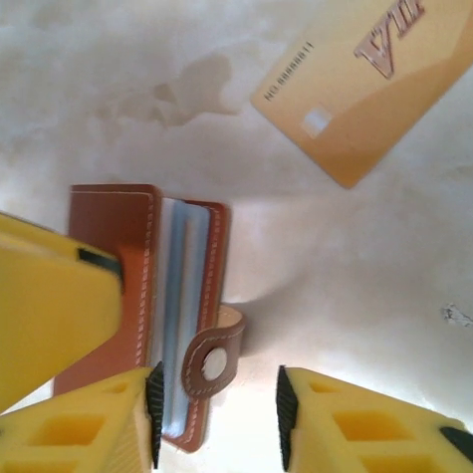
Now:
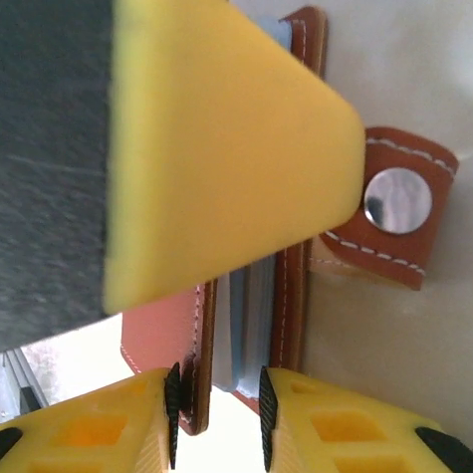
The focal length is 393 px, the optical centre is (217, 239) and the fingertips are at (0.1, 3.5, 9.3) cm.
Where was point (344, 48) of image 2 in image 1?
[239, 224]
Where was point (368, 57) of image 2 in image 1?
[253, 233]
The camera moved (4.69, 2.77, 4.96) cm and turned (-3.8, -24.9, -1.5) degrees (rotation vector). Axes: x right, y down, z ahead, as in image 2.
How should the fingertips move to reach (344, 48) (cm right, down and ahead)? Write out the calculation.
Match in image 1: (239, 224)
Lens distortion: small
Corrected for the turn = (239, 224) rotated by (3.8, 24.9, 1.5) degrees = (428, 197)
Shift in y = 197 − 48 = 149 px
Pixels from centre = 197 − 239 = -42 px
Depth = (focal length × move down − pixels from centre × move ahead) / shift = (393 × 2.77 − (-42) × 4.96) / 149 = (1088.61 − (-208.32)) / 149 = 1296.93 / 149 = 8.7 cm
Right of the camera = (x − centre x) × depth / focal length = (344 − 217) × 8.7 / 393 = 2.8 cm
Down from the camera = (y − centre y) × depth / focal length = (48 − 239) × 8.7 / 393 = -4.2 cm
From the fingertips = (right, down, depth) − fingertips = (2.8, -4.2, 8.7) − (0.1, 3.5, 9.3) = (2.7, -7.7, -0.6) cm
Between the fingers? no
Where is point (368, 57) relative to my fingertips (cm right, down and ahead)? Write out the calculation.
Match in image 1: (253, 233)
Lens distortion: small
Corrected for the turn = (253, 233) rotated by (3.8, 24.9, 1.5) degrees = (446, 207)
Shift in y = 207 − 57 = 150 px
Pixels from centre = 207 − 239 = -32 px
Depth = (focal length × move down − pixels from centre × move ahead) / shift = (393 × 2.77 − (-32) × 4.96) / 150 = (1088.61 − (-158.72)) / 150 = 1247.33 / 150 = 8.3 cm
Right of the camera = (x − centre x) × depth / focal length = (368 − 217) × 8.3 / 393 = 3.2 cm
Down from the camera = (y − centre y) × depth / focal length = (57 − 239) × 8.3 / 393 = -3.8 cm
From the fingertips = (right, down, depth) − fingertips = (3.2, -3.8, 8.3) − (0.1, 3.5, 9.3) = (3.1, -7.3, -1.0) cm
Between the fingers? no
